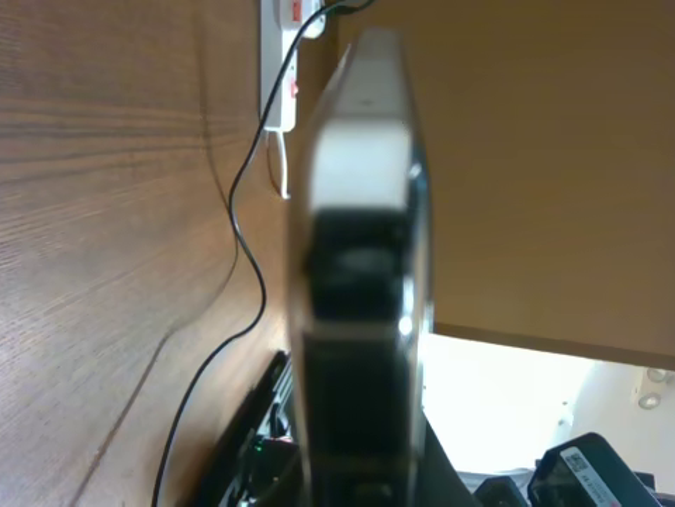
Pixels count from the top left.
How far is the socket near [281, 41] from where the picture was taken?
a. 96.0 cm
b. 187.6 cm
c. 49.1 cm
c.
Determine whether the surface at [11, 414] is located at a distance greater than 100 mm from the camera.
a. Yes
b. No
a.
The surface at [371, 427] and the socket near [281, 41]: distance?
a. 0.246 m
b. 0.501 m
b.
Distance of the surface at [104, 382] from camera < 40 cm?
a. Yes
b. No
a.
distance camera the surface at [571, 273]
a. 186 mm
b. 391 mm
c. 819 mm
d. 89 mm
c.
